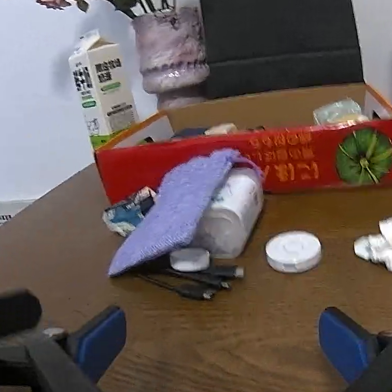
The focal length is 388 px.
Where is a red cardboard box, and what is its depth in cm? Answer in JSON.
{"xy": [275, 164], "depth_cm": 36.0}
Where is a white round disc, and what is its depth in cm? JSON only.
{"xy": [294, 252], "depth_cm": 26.1}
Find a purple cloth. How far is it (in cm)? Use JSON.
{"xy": [171, 216], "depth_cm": 28.4}
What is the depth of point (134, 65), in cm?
74.6
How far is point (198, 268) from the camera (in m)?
0.270
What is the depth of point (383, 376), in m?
0.070
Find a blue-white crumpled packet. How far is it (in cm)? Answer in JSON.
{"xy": [129, 213], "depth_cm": 37.3}
